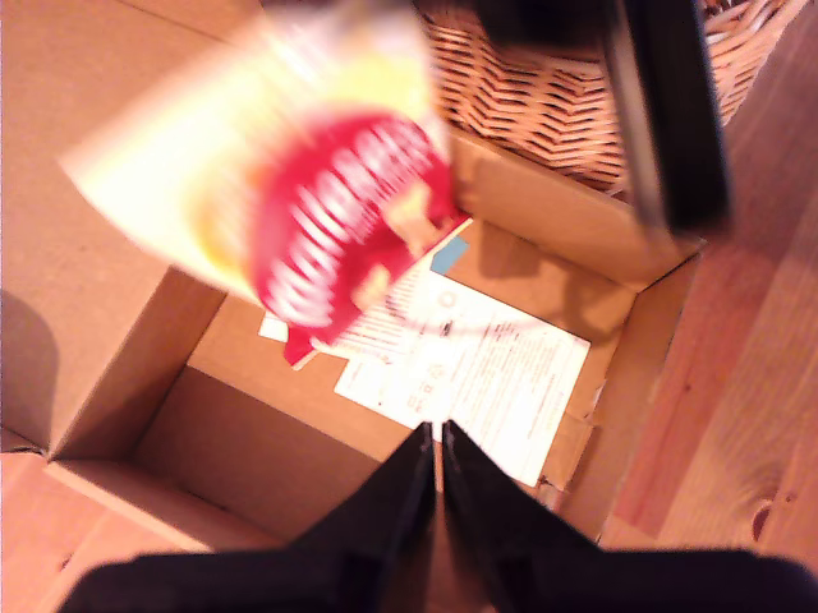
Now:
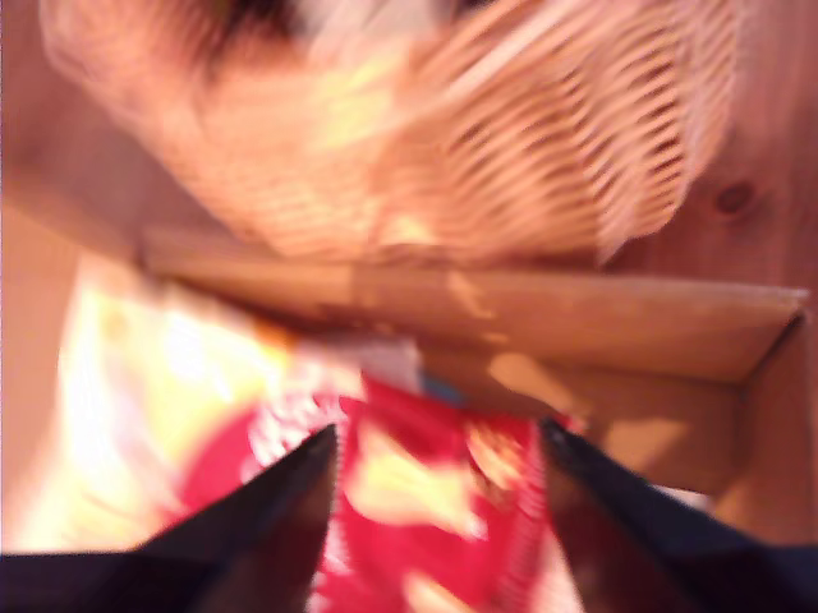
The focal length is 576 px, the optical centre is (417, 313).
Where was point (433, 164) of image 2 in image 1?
[529, 103]
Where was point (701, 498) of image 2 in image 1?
[585, 358]
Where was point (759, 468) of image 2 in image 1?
[624, 348]
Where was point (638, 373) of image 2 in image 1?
[574, 278]
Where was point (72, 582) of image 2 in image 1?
on the gripper
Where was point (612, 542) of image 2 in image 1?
on the gripper
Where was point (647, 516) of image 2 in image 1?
on the gripper
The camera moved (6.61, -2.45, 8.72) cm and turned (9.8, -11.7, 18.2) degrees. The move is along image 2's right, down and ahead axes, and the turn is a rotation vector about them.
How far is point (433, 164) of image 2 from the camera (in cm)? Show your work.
Same point in image 1: (529, 103)
Lens distortion: small
Without the rotation = (529, 103) rotated by (-9.8, 11.7, -18.2) degrees = (589, 158)
Parallax in x = 589 − 433 = 156 px
Pixels from centre = 589 − 417 = 172 px
Depth = (focal length × move right − pixels from centre × move ahead) ÷ parallax = (576 × 6.61 − 172 × 8.72) ÷ 156 = (3807.36 − 1499.84) ÷ 156 = 2307.52 ÷ 156 = 14.8 cm
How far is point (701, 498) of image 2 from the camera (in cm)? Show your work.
Same point in image 1: (585, 358)
Lens distortion: small
Without the rotation = (585, 358) rotated by (-9.8, 11.7, -18.2) degrees = (749, 385)
Parallax in y = 385 − 498 = -113 px
Pixels from centre = 385 − 313 = 72 px
Depth = (focal length × move down − pixels from centre × move ahead) ÷ parallax = (576 × (-2.45) − 72 × 8.72) ÷ (-113) = (-1411.2 − 627.84) ÷ (-113) = -2039.04 ÷ (-113) = 18.0 cm
